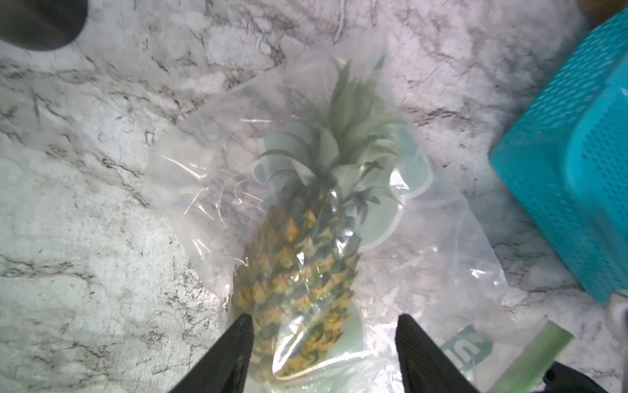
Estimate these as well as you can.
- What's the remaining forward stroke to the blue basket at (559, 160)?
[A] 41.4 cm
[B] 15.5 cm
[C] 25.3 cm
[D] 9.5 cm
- [D]
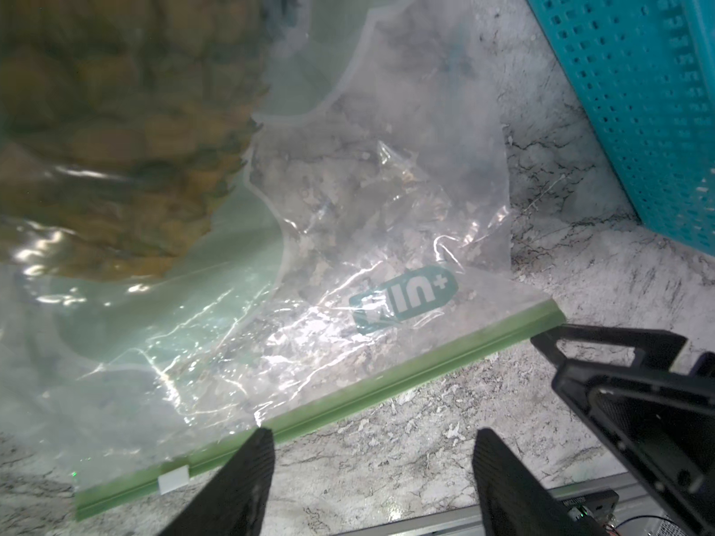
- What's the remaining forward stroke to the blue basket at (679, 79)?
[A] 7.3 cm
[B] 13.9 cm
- [B]
